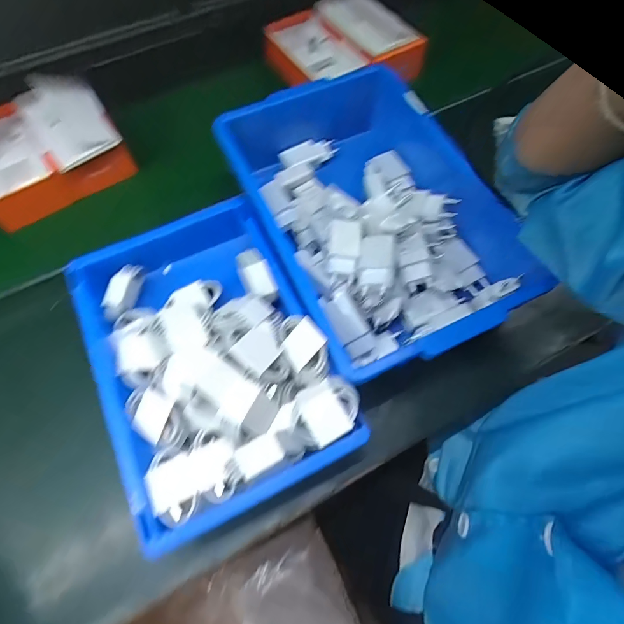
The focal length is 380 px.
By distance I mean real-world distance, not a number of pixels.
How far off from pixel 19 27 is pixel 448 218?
5.221 ft

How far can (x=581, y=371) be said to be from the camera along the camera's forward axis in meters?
0.287

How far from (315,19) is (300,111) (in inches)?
11.06

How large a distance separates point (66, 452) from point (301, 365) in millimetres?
346

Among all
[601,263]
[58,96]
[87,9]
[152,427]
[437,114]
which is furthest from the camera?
[87,9]

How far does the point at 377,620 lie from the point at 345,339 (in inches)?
14.41

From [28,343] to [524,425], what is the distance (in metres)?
0.567

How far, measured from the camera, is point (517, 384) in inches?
19.28

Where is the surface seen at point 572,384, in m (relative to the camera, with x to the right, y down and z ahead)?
(0.199, 0.056, 0.292)

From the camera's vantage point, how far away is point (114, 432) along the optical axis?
1.131 feet

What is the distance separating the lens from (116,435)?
1.127 ft

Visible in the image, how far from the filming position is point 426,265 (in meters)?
0.416

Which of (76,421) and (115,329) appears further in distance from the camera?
(76,421)

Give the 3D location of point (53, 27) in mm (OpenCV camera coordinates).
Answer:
(-849, -937, 1257)

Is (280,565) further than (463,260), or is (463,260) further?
(280,565)

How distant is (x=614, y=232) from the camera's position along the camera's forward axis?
26.2cm

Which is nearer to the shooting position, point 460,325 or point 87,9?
point 460,325

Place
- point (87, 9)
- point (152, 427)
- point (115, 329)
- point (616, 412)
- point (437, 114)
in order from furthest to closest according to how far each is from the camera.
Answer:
point (87, 9), point (437, 114), point (115, 329), point (152, 427), point (616, 412)

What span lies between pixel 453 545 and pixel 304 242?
1.141 feet

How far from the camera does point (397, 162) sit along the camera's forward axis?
509mm

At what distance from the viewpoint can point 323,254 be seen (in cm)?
43.1

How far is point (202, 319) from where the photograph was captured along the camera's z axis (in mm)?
387

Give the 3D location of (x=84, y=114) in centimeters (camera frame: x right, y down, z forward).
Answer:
(-32.3, -28.0, 54.3)
